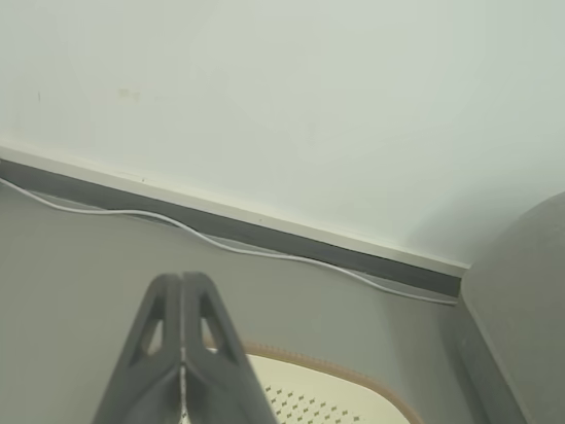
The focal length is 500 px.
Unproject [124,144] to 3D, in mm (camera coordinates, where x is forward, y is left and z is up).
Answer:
(766, 244, 107)

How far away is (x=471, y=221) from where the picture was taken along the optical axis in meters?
0.907

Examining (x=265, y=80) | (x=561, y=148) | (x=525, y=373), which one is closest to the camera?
(x=525, y=373)

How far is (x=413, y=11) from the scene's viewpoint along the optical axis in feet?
2.268

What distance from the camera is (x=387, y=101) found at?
762 millimetres

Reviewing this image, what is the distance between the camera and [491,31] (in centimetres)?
71.6

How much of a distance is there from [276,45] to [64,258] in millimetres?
423

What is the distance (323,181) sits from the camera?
0.835 m

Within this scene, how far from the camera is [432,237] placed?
921 millimetres

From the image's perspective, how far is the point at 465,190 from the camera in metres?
0.869

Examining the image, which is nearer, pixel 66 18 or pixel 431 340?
pixel 66 18

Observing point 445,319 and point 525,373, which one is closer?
point 525,373

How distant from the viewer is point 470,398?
78.1cm

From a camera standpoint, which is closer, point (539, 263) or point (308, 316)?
point (539, 263)

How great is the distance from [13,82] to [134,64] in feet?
0.601

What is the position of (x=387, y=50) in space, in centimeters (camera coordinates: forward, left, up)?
(71.8, -13.8, 21.4)

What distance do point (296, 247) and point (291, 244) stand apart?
0.011 meters

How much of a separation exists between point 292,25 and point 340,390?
1.512 ft

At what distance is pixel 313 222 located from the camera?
88.6 cm

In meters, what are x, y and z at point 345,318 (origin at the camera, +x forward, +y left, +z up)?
(0.828, -0.102, -0.173)

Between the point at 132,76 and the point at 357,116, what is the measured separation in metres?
0.331

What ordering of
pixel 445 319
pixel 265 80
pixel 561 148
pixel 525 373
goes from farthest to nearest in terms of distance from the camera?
pixel 445 319
pixel 561 148
pixel 265 80
pixel 525 373

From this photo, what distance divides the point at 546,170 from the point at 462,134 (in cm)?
15.7
